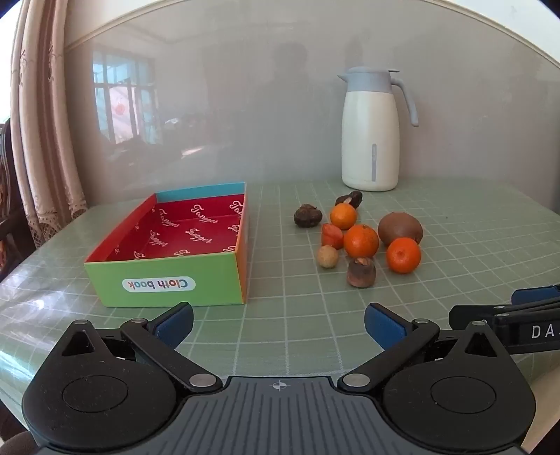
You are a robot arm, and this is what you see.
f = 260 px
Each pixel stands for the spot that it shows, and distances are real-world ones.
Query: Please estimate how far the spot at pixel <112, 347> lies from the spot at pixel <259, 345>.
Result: The distance is about 12.4 cm.
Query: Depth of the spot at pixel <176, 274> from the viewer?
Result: The camera is 21.1 cm from the spot at pixel <176, 274>.
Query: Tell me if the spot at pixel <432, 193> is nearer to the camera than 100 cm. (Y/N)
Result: Y
